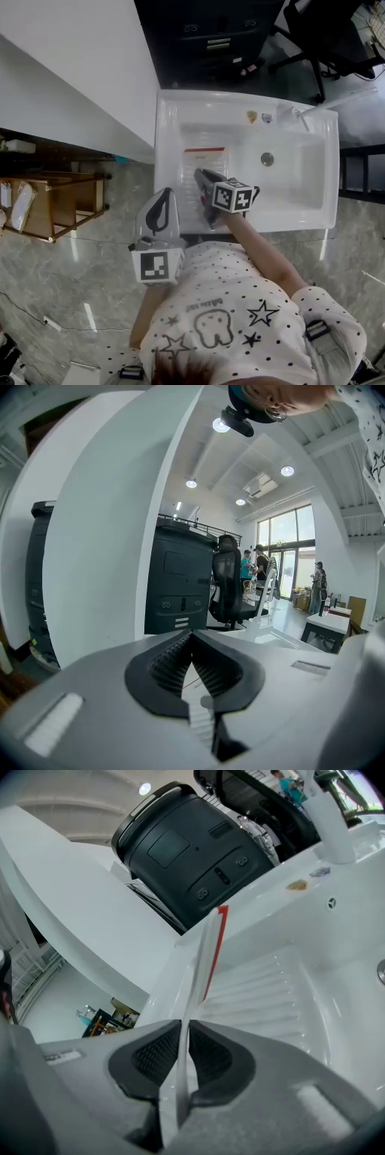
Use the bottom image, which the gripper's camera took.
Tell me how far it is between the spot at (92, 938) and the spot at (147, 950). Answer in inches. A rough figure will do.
5 inches
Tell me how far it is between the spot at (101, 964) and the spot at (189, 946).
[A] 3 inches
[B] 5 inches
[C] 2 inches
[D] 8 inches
D
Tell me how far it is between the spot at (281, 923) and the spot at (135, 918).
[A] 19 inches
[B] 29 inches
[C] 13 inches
C
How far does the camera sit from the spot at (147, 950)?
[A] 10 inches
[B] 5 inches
A
